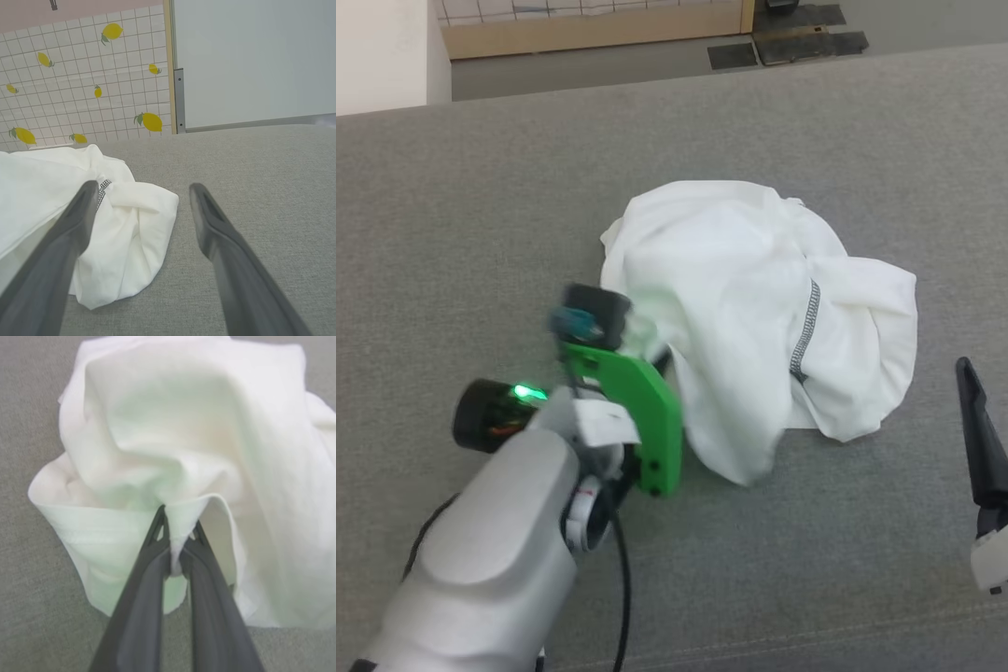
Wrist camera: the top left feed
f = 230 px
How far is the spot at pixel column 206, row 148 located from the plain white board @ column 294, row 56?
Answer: 87.1 centimetres.
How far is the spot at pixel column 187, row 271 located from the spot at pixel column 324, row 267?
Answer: 12.5 centimetres.
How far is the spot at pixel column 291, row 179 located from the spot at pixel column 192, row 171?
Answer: 13.3 centimetres.
